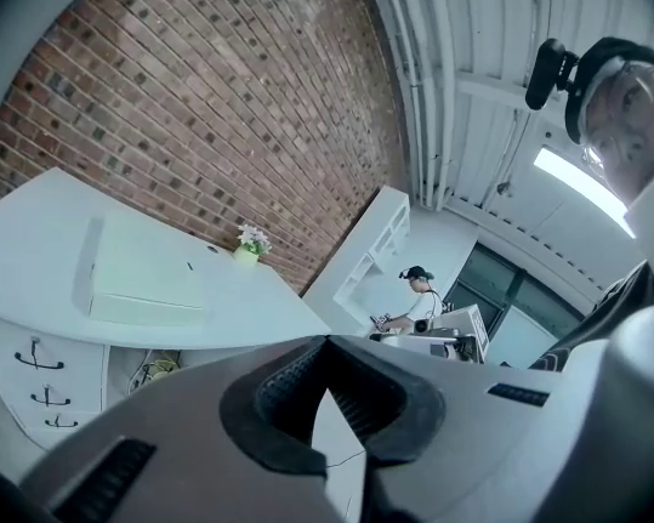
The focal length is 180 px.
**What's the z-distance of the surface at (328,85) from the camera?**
Somewhere near 757 mm.

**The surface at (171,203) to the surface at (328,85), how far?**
Roughly 1003 mm.

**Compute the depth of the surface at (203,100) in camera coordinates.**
It's roughly 468 mm from the lens.

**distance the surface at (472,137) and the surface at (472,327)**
That's roughly 2288 mm.

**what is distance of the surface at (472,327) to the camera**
Roughly 181 mm from the viewpoint.

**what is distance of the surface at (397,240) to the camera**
Close to 2034 mm.

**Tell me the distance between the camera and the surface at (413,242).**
Approximately 2561 mm.

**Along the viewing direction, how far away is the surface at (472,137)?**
Close to 1377 mm.

